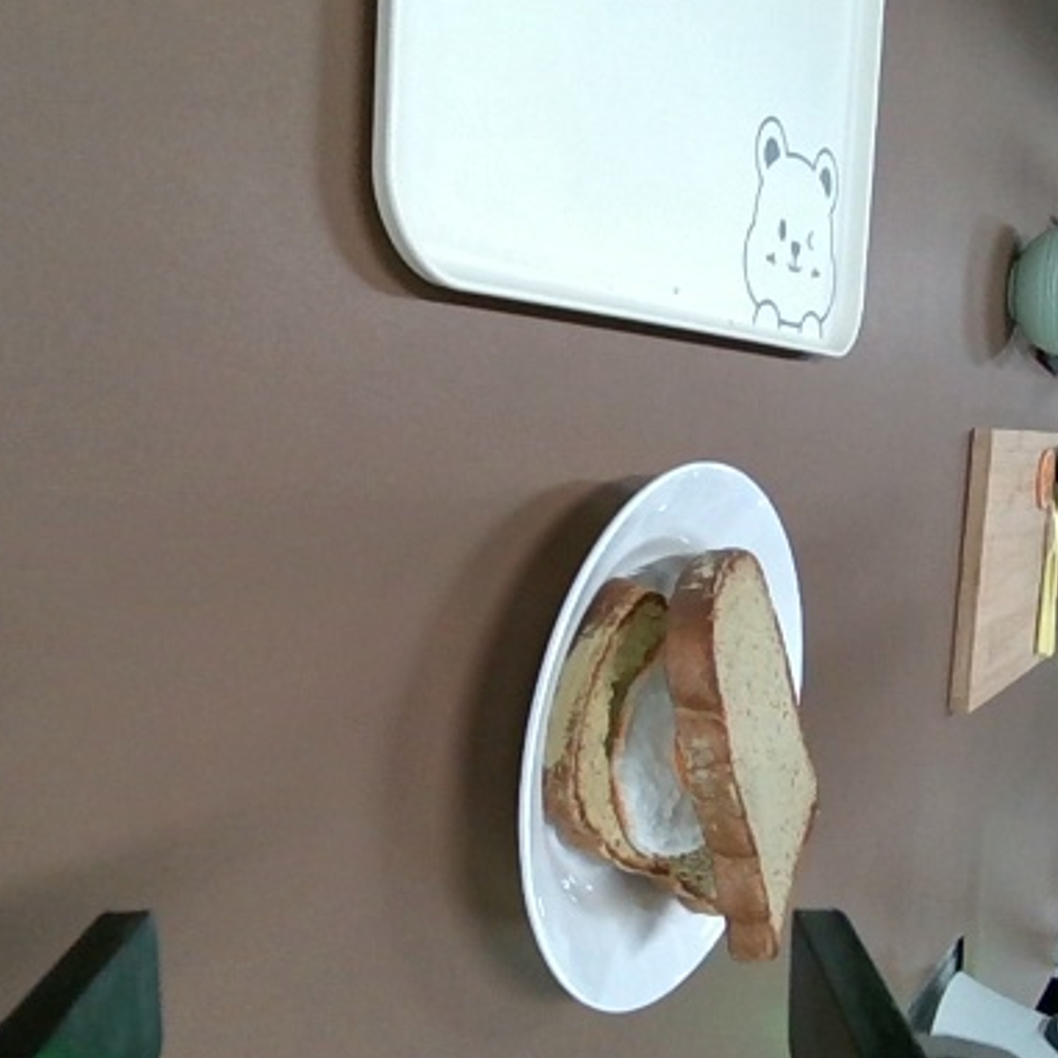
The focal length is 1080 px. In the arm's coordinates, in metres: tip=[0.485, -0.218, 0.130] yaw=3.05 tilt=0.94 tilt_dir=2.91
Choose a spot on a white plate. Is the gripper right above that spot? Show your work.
White plate: at (620, 945)
Where the gripper would land: (21, 740)
Offset right in the picture ~ 0.217 m
Offset up in the picture ~ -0.158 m
Picture right, in the arm's axes = (cos(yaw), sin(yaw)) = (cos(3.05), sin(3.05)) = (-0.996, 0.091)
Picture up, in the arm's axes = (-sin(yaw), cos(yaw)) = (-0.091, -0.996)
Move = offset right * picture right + offset up * picture up = 0.217 * (-0.996, 0.091) + (-0.158) * (-0.091, -0.996) = (-0.202, 0.177) m
Goal = tip + move = (0.485, -0.218) + (-0.202, 0.177) = (0.283, -0.041) m
Distance to move = sqrt((-0.202)**2 + 0.177**2) = 0.269 m
Lined up (within 0.02 m)? 0.269 >= 0.02, so no
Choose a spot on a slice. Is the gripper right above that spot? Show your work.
Slice: at (742, 751)
Where the gripper would land: (21, 740)
Offset right in the picture ~ 0.233 m
Offset up in the picture ~ -0.069 m
Picture right, in the arm's axes = (cos(yaw), sin(yaw)) = (cos(3.05), sin(3.05)) = (-0.996, 0.091)
Picture up, in the arm's axes = (-sin(yaw), cos(yaw)) = (-0.091, -0.996)
Move = offset right * picture right + offset up * picture up = 0.233 * (-0.996, 0.091) + (-0.069) * (-0.091, -0.996) = (-0.226, 0.090) m
Goal = tip + move = (0.485, -0.218) + (-0.226, 0.090) = (0.259, -0.128) m
Distance to move = sqrt((-0.226)**2 + 0.090**2) = 0.243 m
Lined up (within 0.02 m)? 0.243 >= 0.02, so no
